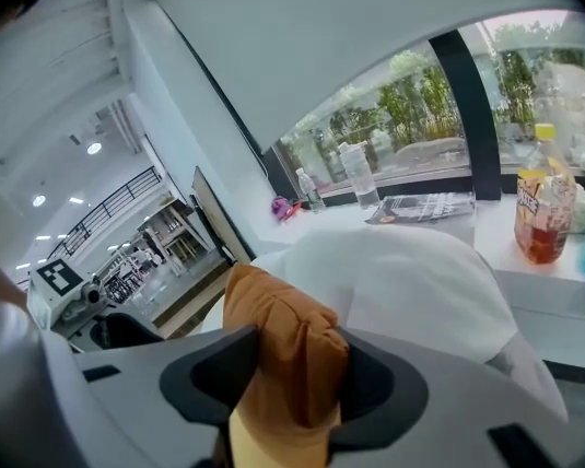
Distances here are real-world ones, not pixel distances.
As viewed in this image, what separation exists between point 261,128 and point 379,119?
55.0 centimetres

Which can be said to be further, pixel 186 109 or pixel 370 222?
pixel 186 109

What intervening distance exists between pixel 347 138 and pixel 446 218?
63.5cm

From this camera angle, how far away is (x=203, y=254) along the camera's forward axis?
7.042ft

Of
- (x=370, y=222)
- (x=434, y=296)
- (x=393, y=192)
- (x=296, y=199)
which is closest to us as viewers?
(x=434, y=296)

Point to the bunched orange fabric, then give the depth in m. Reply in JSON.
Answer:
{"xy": [287, 343], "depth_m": 0.088}

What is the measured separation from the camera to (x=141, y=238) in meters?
4.653

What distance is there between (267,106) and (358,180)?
520 millimetres

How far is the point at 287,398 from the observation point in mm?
81

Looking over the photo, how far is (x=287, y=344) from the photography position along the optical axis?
0.088 metres

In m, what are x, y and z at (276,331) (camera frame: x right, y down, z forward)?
(-0.011, 0.062, 0.094)

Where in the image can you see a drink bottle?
[536, 206]

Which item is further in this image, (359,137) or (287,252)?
(359,137)

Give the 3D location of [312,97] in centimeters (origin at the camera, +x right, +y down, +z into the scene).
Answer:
(6.4, -46.3, 47.9)

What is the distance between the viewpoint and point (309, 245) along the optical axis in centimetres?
37.8

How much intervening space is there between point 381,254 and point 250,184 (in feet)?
2.780

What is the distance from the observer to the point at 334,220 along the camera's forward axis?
639mm

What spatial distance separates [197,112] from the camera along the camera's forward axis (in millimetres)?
732

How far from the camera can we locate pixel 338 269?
0.283 m
